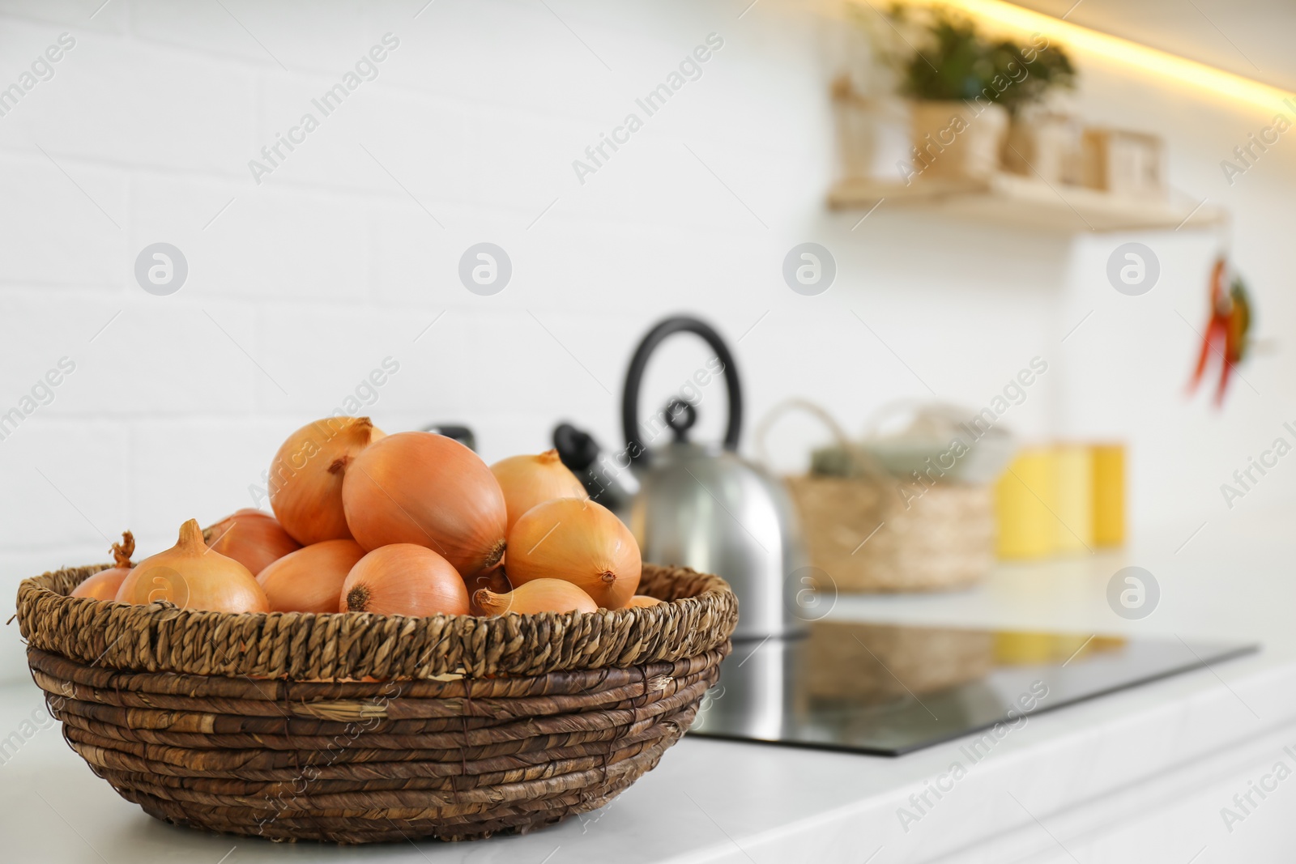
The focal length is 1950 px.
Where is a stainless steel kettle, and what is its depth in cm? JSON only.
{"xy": [697, 494], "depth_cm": 138.1}
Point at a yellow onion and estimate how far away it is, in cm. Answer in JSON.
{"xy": [427, 500], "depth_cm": 89.1}
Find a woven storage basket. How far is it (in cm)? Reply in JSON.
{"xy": [360, 731], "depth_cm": 83.7}
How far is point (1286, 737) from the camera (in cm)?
129.0
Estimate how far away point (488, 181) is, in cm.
150.2
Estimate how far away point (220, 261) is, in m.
1.306
